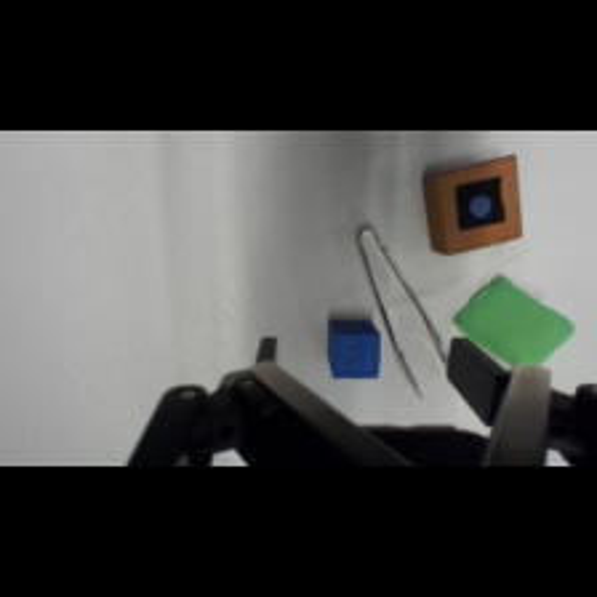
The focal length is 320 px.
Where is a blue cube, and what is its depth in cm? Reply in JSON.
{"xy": [355, 347], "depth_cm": 38.3}
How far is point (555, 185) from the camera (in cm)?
38.7
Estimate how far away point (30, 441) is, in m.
0.461
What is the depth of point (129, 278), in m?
0.409
